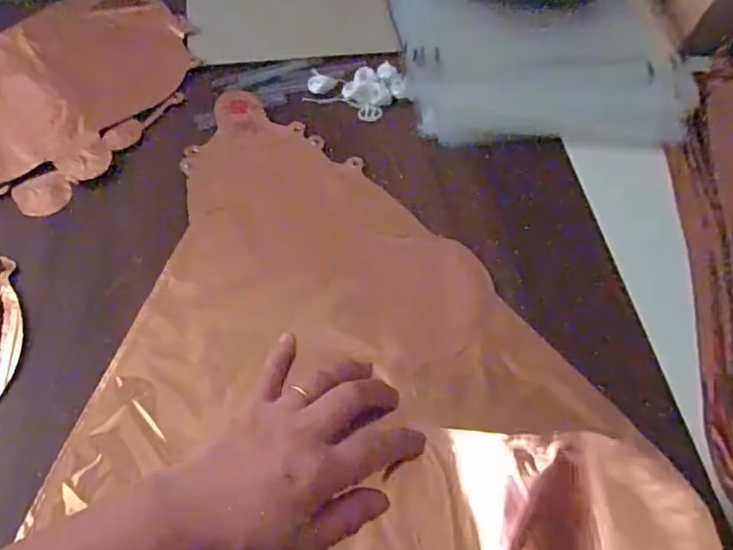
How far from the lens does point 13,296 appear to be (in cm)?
35.7

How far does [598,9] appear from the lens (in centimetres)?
56.1

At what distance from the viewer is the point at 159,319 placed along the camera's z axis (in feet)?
1.205

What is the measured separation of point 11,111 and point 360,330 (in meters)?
0.354

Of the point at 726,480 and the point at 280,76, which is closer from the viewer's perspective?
the point at 726,480

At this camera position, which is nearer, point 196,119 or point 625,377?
point 625,377

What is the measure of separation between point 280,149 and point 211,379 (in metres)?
0.204

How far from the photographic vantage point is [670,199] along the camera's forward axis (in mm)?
475

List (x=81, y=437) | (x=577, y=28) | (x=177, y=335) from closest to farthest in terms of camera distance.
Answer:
(x=81, y=437) < (x=177, y=335) < (x=577, y=28)

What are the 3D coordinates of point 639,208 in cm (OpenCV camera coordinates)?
(21.0, -5.1, 47.0)

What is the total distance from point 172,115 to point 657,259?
40.5cm

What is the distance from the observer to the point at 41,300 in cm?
36.1

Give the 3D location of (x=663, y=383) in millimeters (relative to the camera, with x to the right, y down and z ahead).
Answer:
(194, 73, 398)

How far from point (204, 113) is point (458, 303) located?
0.266 meters

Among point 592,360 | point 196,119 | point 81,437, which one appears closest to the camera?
point 81,437

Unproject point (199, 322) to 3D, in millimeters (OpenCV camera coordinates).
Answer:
(-116, 33, 370)

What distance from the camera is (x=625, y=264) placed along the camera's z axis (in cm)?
44.9

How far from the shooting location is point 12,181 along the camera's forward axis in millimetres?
407

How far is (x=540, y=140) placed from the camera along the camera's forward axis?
495 millimetres

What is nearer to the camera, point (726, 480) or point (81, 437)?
point (81, 437)

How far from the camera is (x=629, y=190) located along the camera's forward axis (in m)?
0.478

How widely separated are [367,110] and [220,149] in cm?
13.2

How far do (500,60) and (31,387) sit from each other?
459 mm
